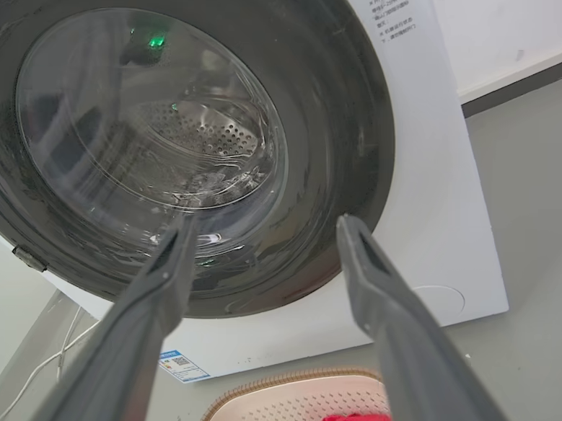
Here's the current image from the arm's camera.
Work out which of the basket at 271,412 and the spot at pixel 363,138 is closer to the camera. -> The spot at pixel 363,138
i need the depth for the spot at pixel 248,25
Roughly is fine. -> 0.28 m
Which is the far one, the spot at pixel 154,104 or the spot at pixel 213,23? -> The spot at pixel 154,104
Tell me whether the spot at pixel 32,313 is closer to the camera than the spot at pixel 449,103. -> No
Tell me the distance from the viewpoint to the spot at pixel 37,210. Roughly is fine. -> 0.44 m
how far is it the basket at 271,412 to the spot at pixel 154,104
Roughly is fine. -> 0.48 m
